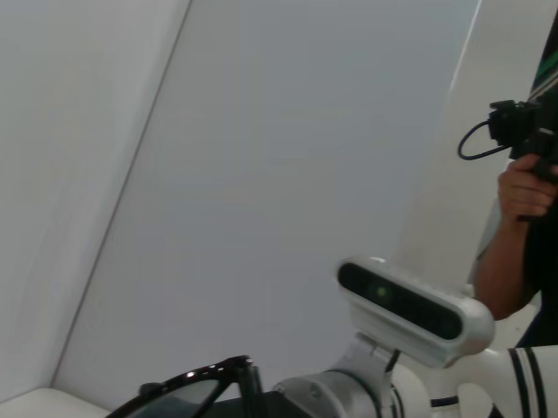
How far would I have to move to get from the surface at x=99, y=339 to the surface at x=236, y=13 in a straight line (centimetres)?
approx. 48.1 cm
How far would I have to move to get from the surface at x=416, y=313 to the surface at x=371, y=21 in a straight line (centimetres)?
approx. 54.6 cm
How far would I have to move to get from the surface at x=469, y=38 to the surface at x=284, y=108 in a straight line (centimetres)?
approx. 26.1 cm
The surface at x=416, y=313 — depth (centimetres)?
approx. 29.3 cm
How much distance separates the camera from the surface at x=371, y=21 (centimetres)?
approx. 74.2 cm
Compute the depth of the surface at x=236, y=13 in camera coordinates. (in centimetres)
approx. 76.2 cm
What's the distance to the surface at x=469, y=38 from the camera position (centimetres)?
approx. 73.8 cm
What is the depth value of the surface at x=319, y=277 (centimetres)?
approx. 71.0 cm
